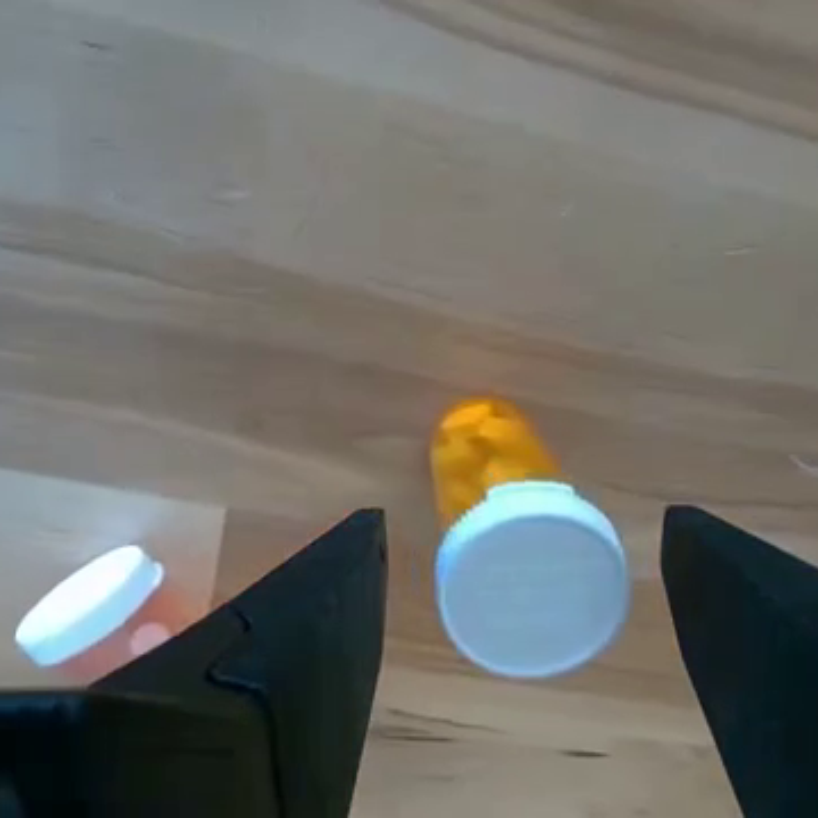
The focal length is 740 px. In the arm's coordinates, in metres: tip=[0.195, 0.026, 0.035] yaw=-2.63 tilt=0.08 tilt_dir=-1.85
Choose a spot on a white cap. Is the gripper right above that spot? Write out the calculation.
White cap: at (521, 571)
Where the gripper would land: (537, 535)
Offset right in the image: about -0.004 m
Offset up in the image: about 0.002 m
Image right, in the arm's axes = (cos(yaw), sin(yaw)) = (cos(-2.63), sin(-2.63)) = (-0.872, -0.490)
Image up, in the arm's axes = (-sin(yaw), cos(yaw)) = (0.490, -0.872)
Move = offset right * image right + offset up * image up = -0.004 * (-0.872, -0.490) + 0.002 * (0.490, -0.872) = (0.004, 0.000) m
Target = tip + move = (0.195, 0.026) + (0.004, 0.000) = (0.199, 0.026) m
Distance to move = sqrt(0.004^2 + 0.000^2) = 0.004 m
Lined up (within 0.02 m)? 0.004 < 0.02, so yes
